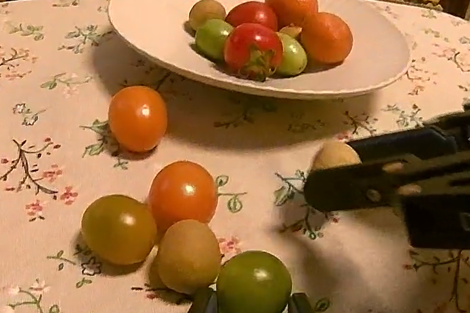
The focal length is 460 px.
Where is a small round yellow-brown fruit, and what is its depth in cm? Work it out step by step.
Location: (189, 254)
Edge pixels: (179, 292), (199, 221)
Size in the image = √((199 - 179)² + (292 - 221)²) = 74 px
Physical size ≈ 2.9 cm
Distance = focal length · physical size / size in the image = 460 · 2.9 / 74 = 18.0 cm
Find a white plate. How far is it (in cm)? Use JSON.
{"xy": [148, 9], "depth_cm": 30.2}
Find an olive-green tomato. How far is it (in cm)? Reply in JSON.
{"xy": [253, 279], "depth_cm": 14.8}
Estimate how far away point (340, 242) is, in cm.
21.0
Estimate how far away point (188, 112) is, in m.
0.266
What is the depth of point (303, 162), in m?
0.247
